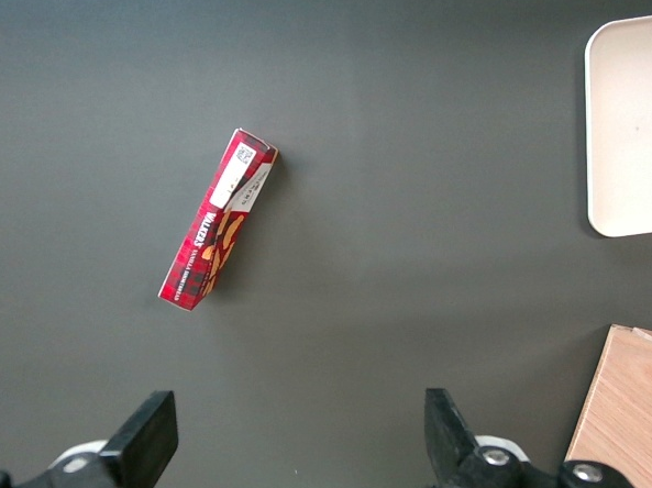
**how far between the surface at column 249, row 26 and the surface at column 599, row 86
A. 0.45 meters B. 0.82 meters**
A

**how far between the surface at column 165, row 170 and the surface at column 518, row 184
A. 0.83 meters B. 0.46 meters C. 0.26 meters D. 1.48 meters**
B

**how far between the surface at column 637, row 7 and the surface at column 118, row 302
A. 1.47 meters B. 2.84 meters C. 0.76 meters D. 0.40 meters**
C

**Tell me how far into the scene the surface at column 135, row 137 sits, measured from the camera.
A. 0.29 meters B. 1.03 meters C. 1.94 meters D. 0.55 meters**
D

**How far away from the viewer does the surface at column 249, row 26 sit?
A. 0.27 meters B. 0.53 meters**
B

**How far away does the surface at column 637, row 7 sit from the point where this was shot?
A. 1.15 meters B. 0.24 meters C. 0.53 meters D. 2.51 meters**
C

**If I'm looking through this camera, how far away is the surface at column 518, row 184?
A. 0.56 meters B. 0.33 meters**
A

**Estimate the camera's range to the surface at column 165, row 170.
A. 0.33 meters B. 0.56 meters**
B

